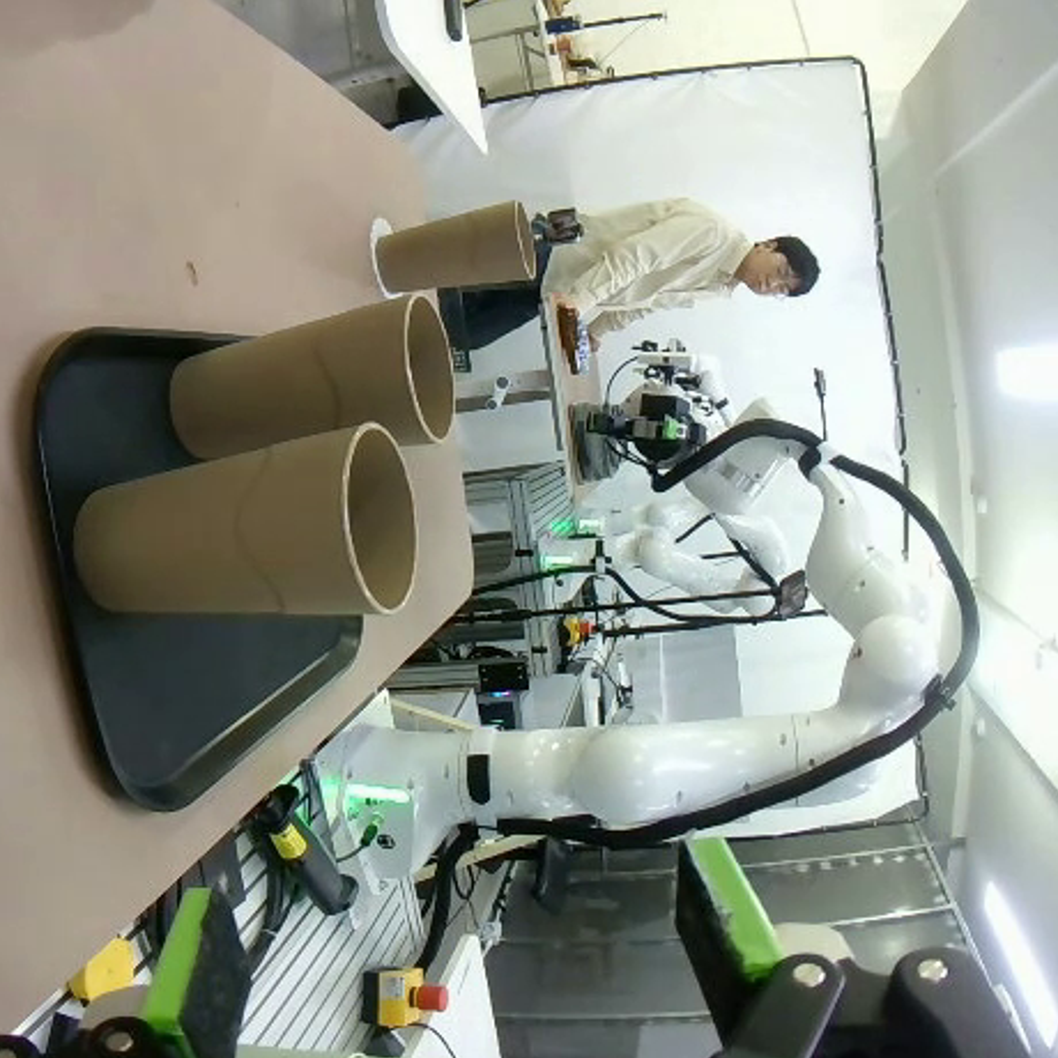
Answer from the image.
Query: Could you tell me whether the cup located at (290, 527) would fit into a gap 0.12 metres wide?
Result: yep
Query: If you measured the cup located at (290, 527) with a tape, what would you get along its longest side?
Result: roughly 0.173 metres
